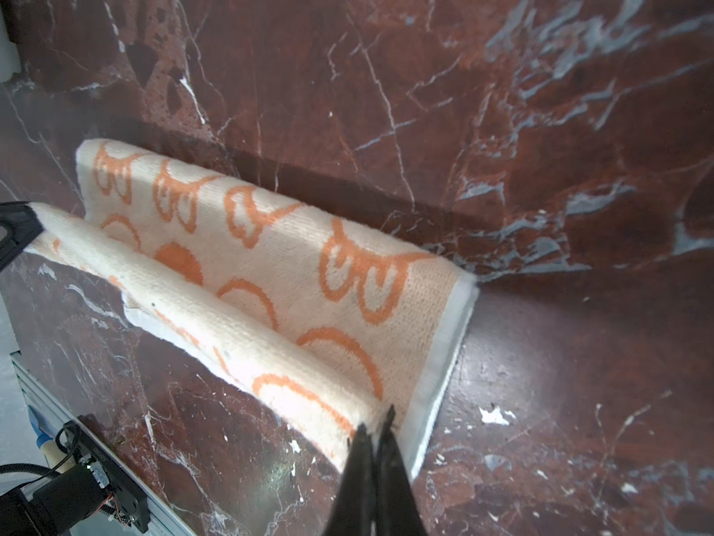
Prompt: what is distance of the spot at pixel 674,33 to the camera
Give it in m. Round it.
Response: 0.08

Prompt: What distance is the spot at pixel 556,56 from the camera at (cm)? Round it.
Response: 9

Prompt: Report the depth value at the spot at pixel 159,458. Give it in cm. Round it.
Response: 35

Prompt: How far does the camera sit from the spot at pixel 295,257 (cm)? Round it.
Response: 15

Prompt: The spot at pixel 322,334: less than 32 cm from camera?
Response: Yes.

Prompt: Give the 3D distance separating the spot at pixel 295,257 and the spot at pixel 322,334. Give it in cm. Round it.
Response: 4

